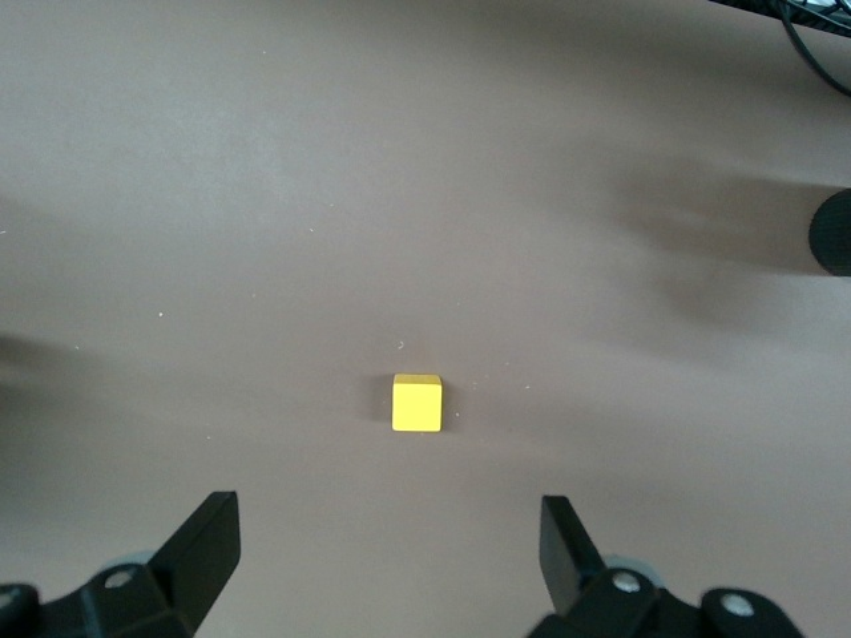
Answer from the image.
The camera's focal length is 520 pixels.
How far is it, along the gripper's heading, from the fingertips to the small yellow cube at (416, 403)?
356 mm
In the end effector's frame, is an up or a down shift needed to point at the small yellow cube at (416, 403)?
down
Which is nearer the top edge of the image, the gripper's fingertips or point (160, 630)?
the gripper's fingertips
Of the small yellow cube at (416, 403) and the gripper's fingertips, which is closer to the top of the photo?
the small yellow cube at (416, 403)
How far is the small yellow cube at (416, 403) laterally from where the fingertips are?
2 mm to the right
